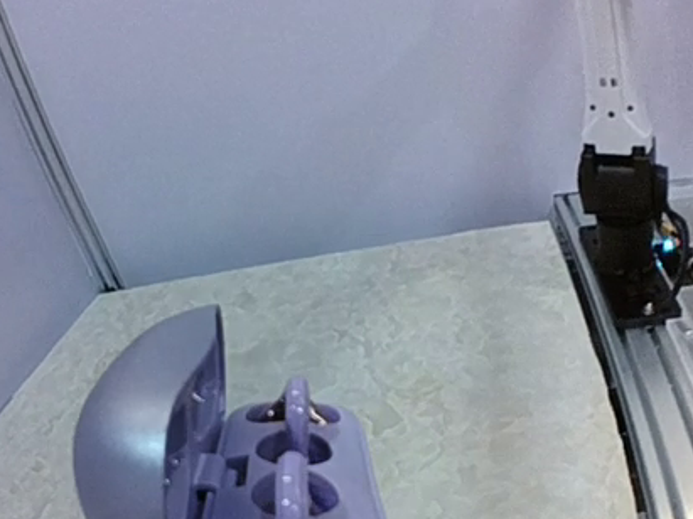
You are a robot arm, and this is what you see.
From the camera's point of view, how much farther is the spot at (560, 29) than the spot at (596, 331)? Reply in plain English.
Around 4.8 inches deeper.

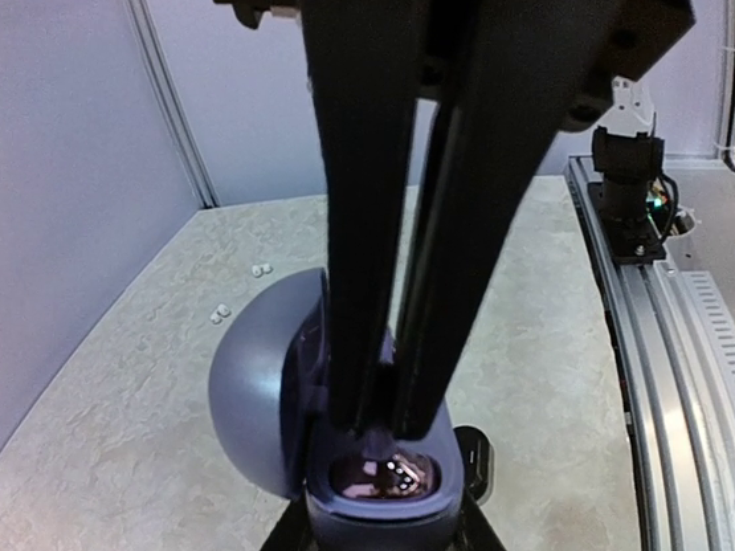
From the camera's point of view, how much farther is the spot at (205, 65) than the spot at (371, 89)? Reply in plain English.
Around 28.1 inches deeper.

